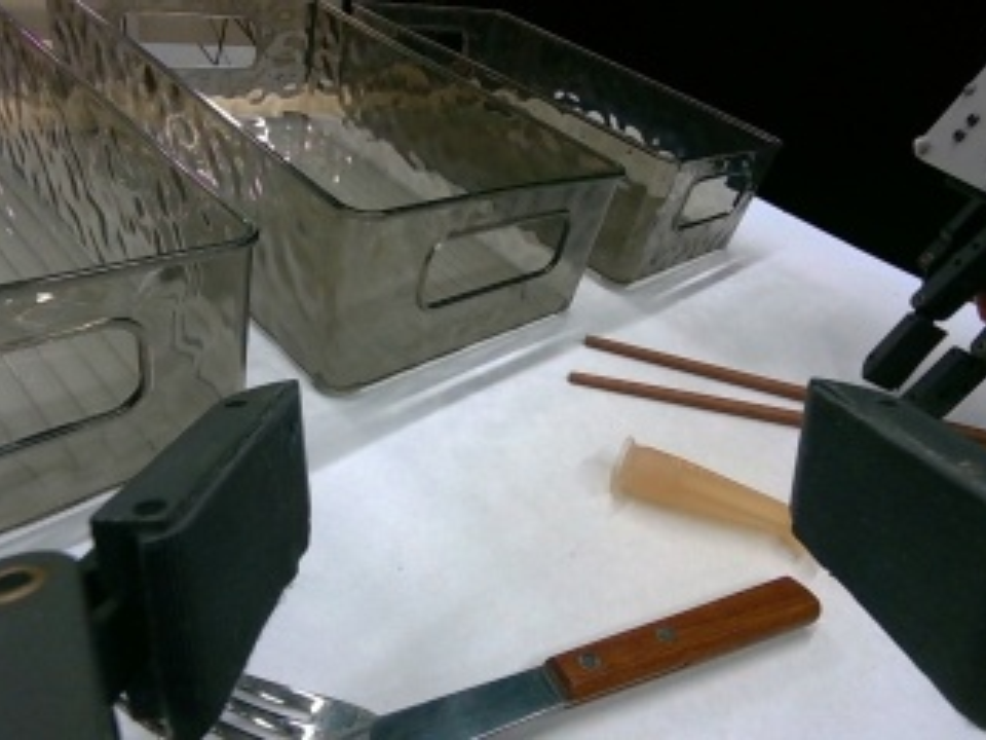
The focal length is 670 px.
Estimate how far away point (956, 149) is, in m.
0.284
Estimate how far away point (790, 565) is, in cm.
24.1
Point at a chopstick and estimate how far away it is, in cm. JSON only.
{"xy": [679, 396], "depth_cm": 30.3}
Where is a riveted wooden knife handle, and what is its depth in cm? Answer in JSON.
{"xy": [759, 612], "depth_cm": 20.5}
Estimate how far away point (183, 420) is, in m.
0.197
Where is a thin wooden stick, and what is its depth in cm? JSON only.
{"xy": [731, 377], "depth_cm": 32.9}
